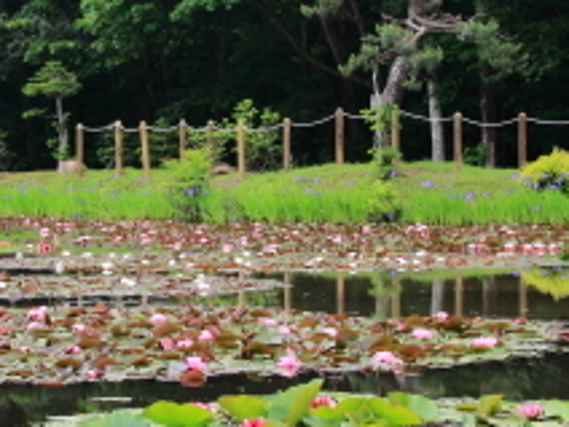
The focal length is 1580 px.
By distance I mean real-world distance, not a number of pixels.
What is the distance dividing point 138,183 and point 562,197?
697 centimetres

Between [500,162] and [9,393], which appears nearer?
[9,393]

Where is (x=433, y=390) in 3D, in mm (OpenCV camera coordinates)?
(510, 611, 5501)

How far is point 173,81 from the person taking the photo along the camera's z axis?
3406 cm

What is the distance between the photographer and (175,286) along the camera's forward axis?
388 inches

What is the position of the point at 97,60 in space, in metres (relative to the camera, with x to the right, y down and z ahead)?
(-3.65, -3.00, 30.77)

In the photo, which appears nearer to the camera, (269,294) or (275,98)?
(269,294)

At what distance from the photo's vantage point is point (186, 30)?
2950 centimetres

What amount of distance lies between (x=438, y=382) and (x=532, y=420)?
3.40 ft

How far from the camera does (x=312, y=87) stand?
31.3 meters

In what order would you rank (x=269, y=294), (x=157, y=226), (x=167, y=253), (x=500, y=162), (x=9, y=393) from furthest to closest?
1. (x=500, y=162)
2. (x=157, y=226)
3. (x=167, y=253)
4. (x=269, y=294)
5. (x=9, y=393)

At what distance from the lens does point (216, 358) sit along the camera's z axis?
6238 mm

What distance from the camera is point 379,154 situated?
19423 mm

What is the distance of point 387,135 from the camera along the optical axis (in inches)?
918

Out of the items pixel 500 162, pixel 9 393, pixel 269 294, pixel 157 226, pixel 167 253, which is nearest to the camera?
pixel 9 393

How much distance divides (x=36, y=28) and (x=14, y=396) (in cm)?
2634

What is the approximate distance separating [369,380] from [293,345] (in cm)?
78

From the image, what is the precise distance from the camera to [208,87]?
31531 millimetres

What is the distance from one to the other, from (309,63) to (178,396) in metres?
25.8

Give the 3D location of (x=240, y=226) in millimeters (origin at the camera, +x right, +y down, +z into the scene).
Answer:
(-465, 140, 16473)

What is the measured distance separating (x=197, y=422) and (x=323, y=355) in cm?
187

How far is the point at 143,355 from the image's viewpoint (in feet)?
20.2

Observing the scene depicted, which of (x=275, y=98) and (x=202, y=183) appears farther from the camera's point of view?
(x=275, y=98)
